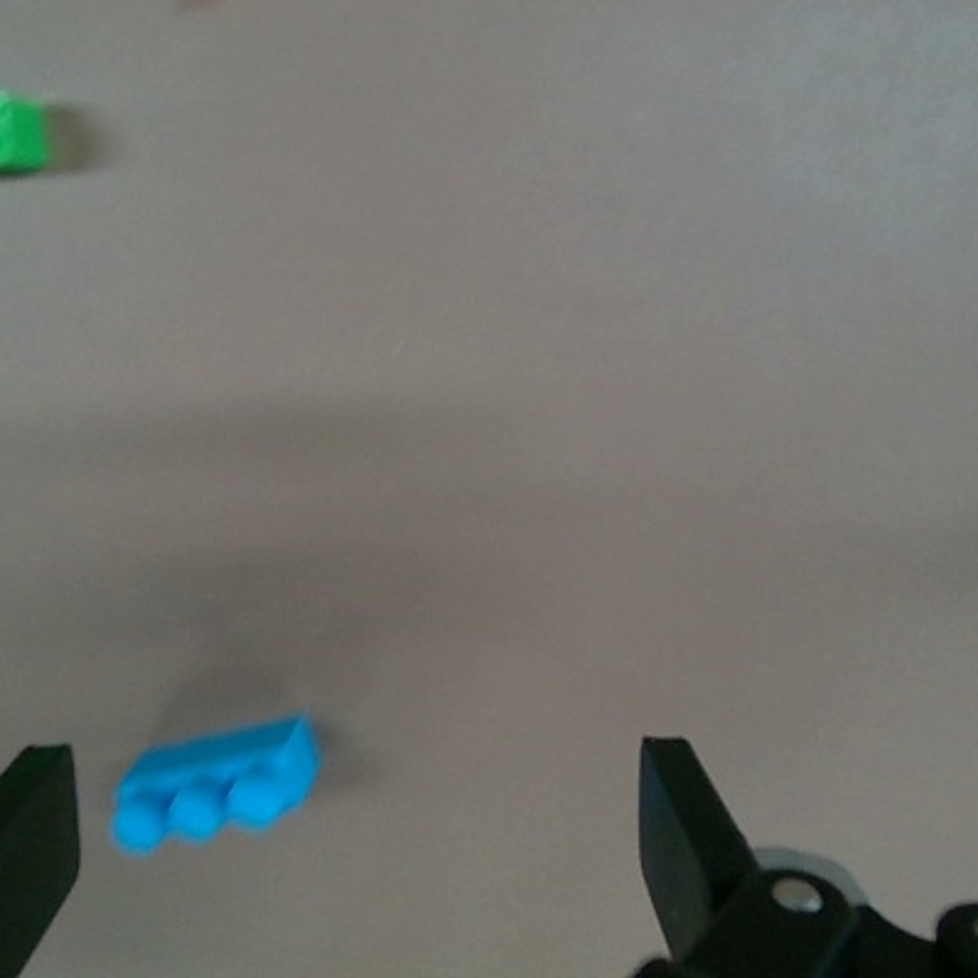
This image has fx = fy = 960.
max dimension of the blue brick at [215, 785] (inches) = 4
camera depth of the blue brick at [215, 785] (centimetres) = 47
